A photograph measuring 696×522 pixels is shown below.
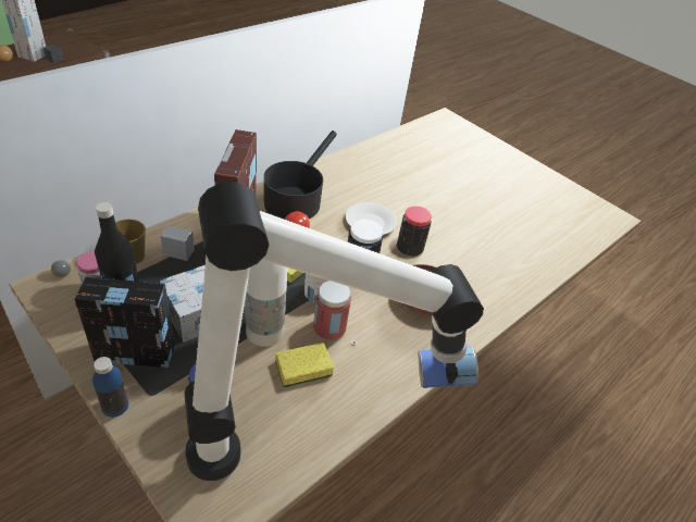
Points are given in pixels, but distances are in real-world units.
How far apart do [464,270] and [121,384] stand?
0.916 metres

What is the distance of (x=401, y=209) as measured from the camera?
5.727 feet

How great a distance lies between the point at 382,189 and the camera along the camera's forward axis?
1.807 meters

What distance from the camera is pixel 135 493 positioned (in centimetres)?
177.5

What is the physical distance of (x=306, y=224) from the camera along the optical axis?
1563 mm

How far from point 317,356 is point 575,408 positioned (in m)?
1.351

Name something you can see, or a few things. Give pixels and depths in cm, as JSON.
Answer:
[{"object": "bottle", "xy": [110, 388], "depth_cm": 108.6}, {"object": "sponge", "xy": [303, 364], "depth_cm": 125.3}, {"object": "can", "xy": [437, 370], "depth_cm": 109.5}, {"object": "plate", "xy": [372, 213], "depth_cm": 170.7}]

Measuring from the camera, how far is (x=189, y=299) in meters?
1.276

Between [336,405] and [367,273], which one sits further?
[336,405]

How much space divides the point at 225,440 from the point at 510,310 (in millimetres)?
802

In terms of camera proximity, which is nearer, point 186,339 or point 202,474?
point 202,474

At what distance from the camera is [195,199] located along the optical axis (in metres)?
1.913

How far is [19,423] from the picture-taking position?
1.895m

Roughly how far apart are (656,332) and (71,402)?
2.369 m

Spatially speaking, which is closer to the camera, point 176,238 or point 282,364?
point 282,364

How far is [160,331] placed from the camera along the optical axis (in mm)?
1160

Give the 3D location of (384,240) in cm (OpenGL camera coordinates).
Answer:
(10.3, 5.7, -163.1)

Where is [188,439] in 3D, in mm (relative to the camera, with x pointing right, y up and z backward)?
(-304, -341, -1099)
